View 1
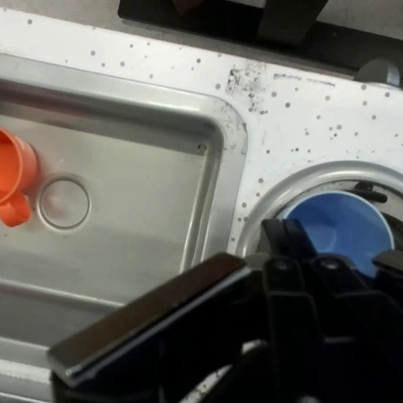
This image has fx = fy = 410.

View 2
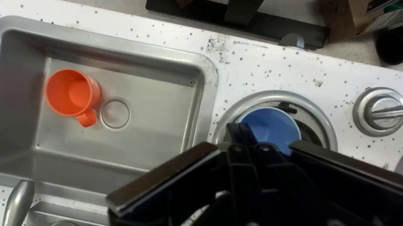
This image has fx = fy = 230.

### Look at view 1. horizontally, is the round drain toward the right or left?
left

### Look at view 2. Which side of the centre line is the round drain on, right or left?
left

